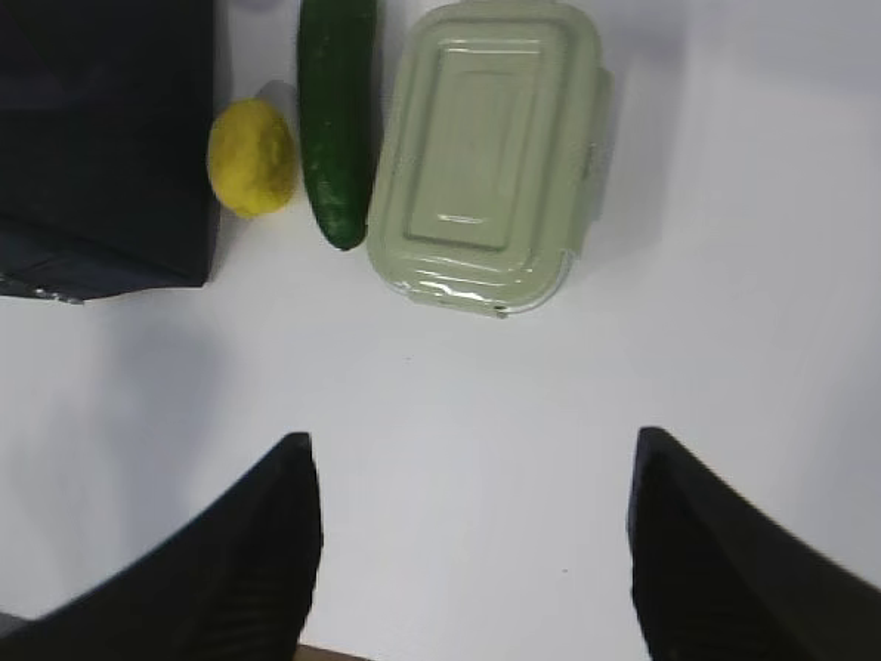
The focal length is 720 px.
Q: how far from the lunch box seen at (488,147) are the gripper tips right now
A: 23.7 centimeters
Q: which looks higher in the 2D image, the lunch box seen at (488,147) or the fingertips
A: the lunch box seen at (488,147)
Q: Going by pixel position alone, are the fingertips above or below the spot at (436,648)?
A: above
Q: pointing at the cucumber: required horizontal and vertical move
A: 6.6 centimeters left; 1.7 centimeters up
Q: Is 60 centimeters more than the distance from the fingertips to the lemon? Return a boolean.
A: true
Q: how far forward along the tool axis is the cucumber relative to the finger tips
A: 31.0 centimeters
